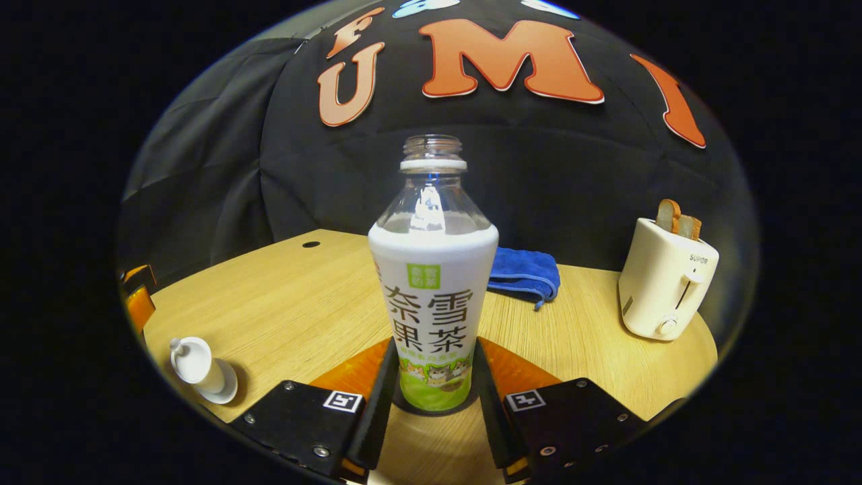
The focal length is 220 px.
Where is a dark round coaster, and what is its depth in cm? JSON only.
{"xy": [399, 401], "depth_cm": 13.9}
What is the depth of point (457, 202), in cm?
8.6
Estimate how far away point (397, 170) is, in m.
0.516
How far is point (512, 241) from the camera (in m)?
0.455
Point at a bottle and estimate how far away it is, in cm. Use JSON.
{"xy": [432, 234], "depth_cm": 7.6}
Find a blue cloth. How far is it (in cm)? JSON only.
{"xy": [525, 273], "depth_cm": 31.6}
